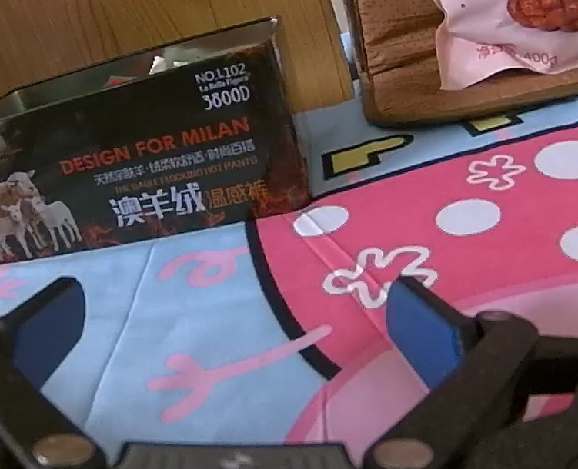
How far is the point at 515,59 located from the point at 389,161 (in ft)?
0.440

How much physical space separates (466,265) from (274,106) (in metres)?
0.116

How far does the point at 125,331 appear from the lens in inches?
9.02

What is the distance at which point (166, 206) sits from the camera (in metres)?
0.288

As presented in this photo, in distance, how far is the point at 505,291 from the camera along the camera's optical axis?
0.193 meters

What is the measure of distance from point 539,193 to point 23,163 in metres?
0.256

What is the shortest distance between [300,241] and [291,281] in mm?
30

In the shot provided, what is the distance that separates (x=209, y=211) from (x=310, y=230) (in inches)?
2.17

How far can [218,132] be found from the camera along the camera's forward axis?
26.8cm

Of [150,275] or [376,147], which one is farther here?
[376,147]

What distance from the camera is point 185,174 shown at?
279 mm

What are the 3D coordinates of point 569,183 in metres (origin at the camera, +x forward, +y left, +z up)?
(0.238, -0.127, 0.019)

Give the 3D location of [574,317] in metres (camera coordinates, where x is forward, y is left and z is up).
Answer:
(0.172, -0.094, -0.030)

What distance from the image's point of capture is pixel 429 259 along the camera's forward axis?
22.3 centimetres

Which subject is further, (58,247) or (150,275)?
(58,247)

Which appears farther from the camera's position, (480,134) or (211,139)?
(480,134)

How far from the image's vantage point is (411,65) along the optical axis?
1.431 feet

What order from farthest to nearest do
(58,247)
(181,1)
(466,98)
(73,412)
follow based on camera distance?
(181,1)
(466,98)
(58,247)
(73,412)

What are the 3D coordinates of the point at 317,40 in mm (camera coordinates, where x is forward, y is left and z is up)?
(454, -25, 159)

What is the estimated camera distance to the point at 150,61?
36.6 cm

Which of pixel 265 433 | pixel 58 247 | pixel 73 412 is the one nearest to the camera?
pixel 265 433

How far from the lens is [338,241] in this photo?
25.3 centimetres

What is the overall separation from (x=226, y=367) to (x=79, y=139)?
0.144 m
